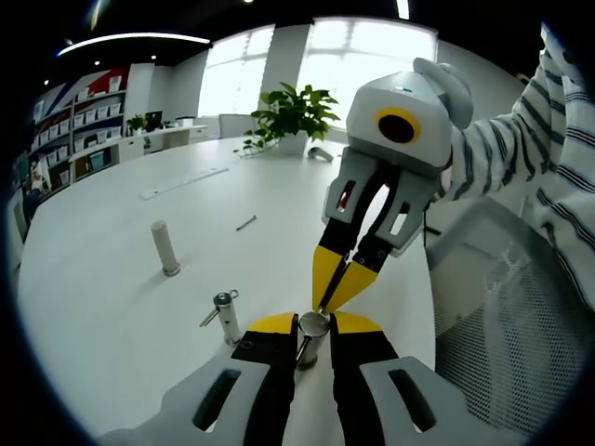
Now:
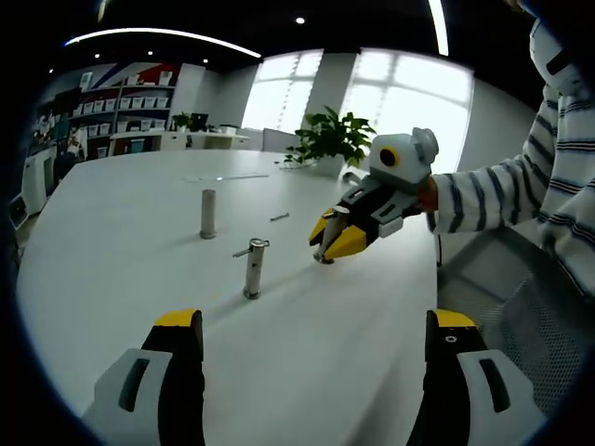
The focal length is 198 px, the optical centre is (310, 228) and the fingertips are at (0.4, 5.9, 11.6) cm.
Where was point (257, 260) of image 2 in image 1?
[229, 317]
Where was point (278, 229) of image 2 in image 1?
[246, 241]
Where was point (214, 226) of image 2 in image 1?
[175, 259]
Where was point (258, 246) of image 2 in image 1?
[225, 306]
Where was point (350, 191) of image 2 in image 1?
[335, 190]
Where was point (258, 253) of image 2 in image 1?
[228, 311]
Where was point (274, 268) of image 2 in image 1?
[251, 298]
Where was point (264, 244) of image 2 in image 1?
[232, 297]
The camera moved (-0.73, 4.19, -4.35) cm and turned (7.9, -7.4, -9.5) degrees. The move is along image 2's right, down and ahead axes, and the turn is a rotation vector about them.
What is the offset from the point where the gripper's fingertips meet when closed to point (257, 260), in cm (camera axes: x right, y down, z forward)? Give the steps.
In image 1: (229, 317)
Lens distortion: too large to triangulate
Estimated depth ≈ 16.3 cm
Right of the camera ≈ -4.5 cm
Down from the camera ≈ 2.8 cm
Offset = (right, down, depth) - fingertips = (-4.5, 2.8, 16.3) - (0.4, 5.9, 11.6) = (-4.9, -3.1, 4.7) cm
If I closed now, would that point be between the fingertips? no
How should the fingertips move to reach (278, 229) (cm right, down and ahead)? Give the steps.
In image 1: (246, 241)
Lens distortion: small
Without the rotation = (246, 241) rotated by (-7.9, 7.4, 9.5) degrees = (269, 259)
Disparity in y = 259 - 229 = 30 px
Pixels from centre = 259 - 228 = 31 px
Depth = (focal length × move down - pixels from centre × move ahead) / disparity = (198 × 4.19 - 31 × (-4.35)) / 30 = (829.62 - (-134.85)) / 30 = 964.47 / 30 = 32.1 cm
Right of the camera ≈ -5.3 cm
Down from the camera ≈ 0.3 cm
Offset = (right, down, depth) - fingertips = (-5.3, 0.3, 32.1) - (0.4, 5.9, 11.6) = (-5.7, -5.6, 20.5) cm
If I closed now, would that point be between the fingertips? no
